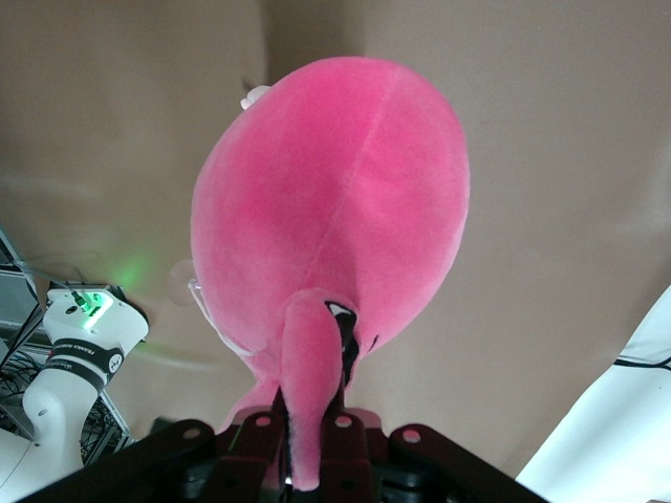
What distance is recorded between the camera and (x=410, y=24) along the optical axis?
1.479ft

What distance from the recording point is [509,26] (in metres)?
0.437

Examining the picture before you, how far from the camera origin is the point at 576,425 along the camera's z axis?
0.896 metres

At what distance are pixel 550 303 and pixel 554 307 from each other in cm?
1.2

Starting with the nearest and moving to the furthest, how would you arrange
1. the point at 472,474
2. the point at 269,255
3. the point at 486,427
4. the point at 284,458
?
the point at 472,474, the point at 284,458, the point at 269,255, the point at 486,427

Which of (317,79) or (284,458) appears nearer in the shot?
(284,458)

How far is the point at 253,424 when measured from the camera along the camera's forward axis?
4.60 inches

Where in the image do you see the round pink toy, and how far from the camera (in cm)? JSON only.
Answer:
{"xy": [336, 199], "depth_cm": 18.8}

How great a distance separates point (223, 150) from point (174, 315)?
0.763 meters

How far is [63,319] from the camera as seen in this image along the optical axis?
0.813 m

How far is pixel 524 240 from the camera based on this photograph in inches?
24.40

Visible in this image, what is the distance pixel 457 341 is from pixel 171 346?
660mm

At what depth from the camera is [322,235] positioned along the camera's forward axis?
0.600ft

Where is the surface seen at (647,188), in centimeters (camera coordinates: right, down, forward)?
(40.9, -9.0, 53.3)

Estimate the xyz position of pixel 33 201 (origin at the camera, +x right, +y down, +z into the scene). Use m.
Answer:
(-0.553, -0.098, 0.729)

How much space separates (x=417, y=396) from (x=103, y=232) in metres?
0.748

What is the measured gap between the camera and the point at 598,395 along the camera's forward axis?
0.820 meters

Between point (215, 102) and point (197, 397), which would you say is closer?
point (215, 102)
